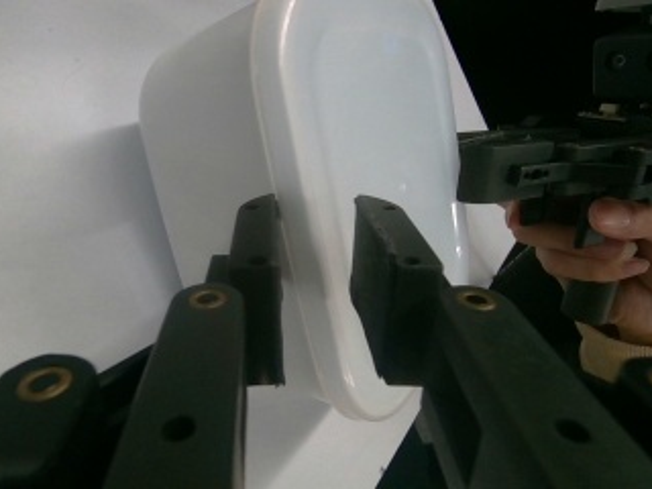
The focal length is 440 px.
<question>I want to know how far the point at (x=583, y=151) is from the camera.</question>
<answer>That's 0.19 m.</answer>
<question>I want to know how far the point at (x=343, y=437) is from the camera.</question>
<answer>That's 0.20 m.</answer>
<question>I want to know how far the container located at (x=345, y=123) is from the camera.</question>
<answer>That's 0.13 m.</answer>
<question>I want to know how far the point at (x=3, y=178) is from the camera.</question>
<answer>That's 0.12 m.</answer>
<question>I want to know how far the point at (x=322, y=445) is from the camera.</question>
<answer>That's 0.19 m.</answer>
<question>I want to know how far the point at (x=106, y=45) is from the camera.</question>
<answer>That's 0.16 m.</answer>
